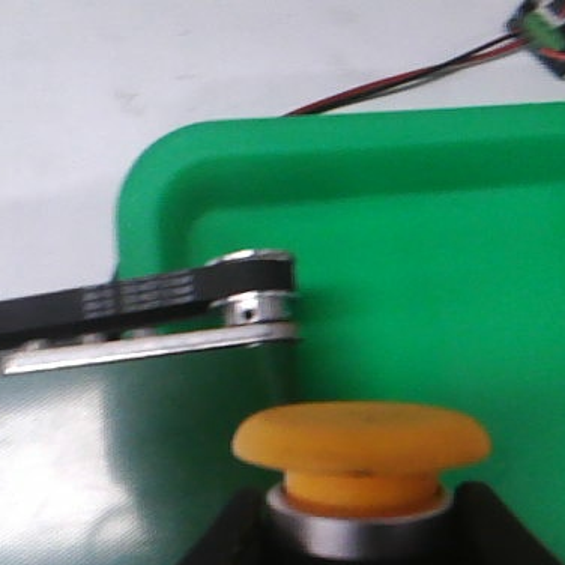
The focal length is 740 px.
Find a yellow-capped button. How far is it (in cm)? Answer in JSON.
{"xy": [355, 459], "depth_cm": 9.6}
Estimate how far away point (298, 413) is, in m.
0.111
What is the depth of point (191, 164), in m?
0.256
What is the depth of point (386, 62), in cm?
31.1
